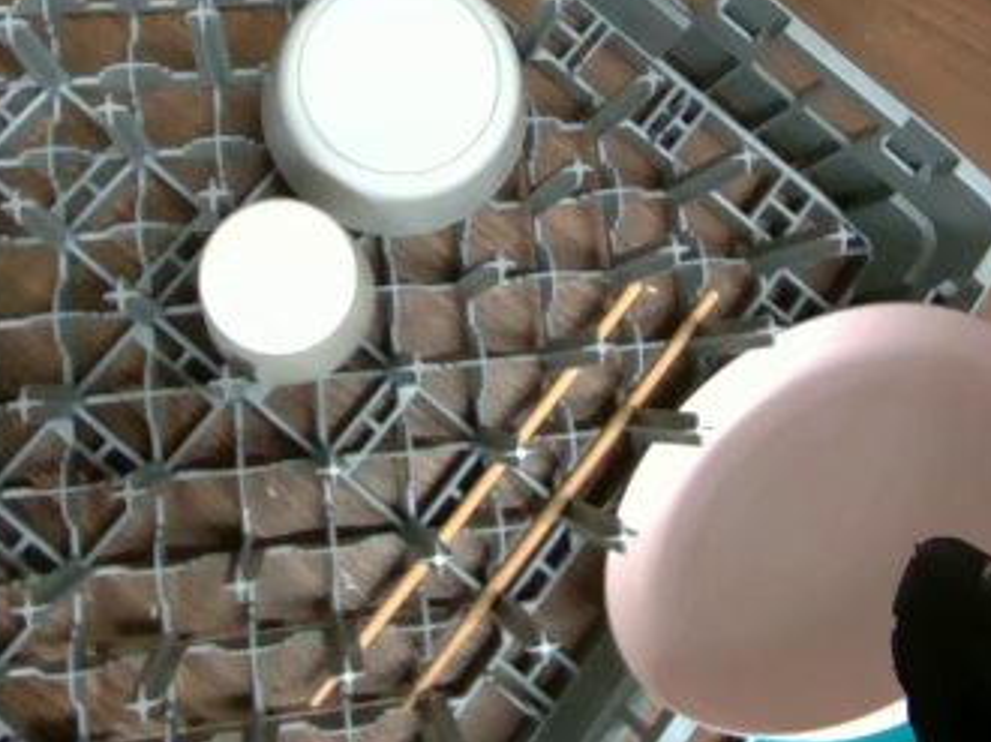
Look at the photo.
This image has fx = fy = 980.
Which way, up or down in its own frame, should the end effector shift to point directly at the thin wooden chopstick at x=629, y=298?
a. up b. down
b.
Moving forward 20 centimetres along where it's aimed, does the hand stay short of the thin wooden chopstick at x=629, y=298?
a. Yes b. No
a.
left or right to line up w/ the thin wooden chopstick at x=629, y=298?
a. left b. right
b.
